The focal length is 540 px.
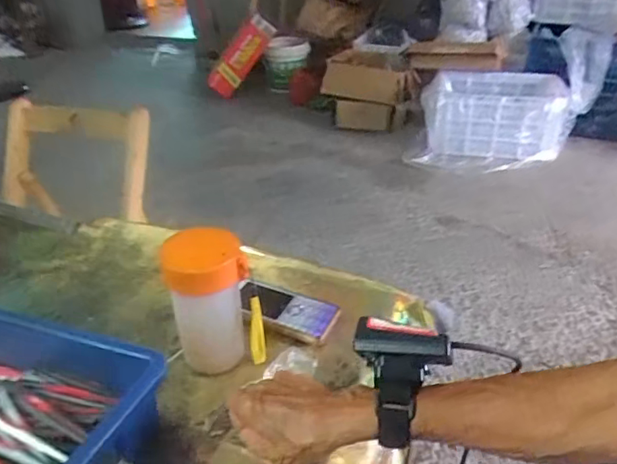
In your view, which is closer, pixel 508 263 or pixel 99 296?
pixel 99 296

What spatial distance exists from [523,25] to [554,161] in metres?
0.683

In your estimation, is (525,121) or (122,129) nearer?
(122,129)

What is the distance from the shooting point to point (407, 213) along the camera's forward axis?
1.898m

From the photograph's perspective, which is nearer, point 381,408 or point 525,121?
point 381,408

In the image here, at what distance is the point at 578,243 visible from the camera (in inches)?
64.95

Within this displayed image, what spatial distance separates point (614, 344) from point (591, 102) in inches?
48.85

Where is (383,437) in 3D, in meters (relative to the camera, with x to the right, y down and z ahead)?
(0.054, 0.147, 0.387)

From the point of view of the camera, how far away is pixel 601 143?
2.235 metres

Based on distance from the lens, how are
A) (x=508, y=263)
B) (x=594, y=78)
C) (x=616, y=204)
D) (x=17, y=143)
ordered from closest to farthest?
(x=17, y=143)
(x=508, y=263)
(x=616, y=204)
(x=594, y=78)

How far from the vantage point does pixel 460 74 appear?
7.716 ft

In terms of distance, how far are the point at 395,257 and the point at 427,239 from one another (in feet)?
0.558

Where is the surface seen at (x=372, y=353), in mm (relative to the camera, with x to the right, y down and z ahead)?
(46, 89, 393)

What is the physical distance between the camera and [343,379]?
0.515m

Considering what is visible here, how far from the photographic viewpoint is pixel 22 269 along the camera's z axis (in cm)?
67.4

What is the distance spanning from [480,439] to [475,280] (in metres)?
1.233

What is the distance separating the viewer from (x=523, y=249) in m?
1.670

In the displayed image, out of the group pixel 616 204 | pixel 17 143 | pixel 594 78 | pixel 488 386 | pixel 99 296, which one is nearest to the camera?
pixel 488 386

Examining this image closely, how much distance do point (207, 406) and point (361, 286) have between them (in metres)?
0.225

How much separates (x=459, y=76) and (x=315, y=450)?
87.22 inches

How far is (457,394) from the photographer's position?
37.4 cm

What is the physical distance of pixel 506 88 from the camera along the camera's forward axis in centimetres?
225.9

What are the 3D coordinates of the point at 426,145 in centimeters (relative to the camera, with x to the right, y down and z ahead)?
(50.8, -37.2, 231.1)
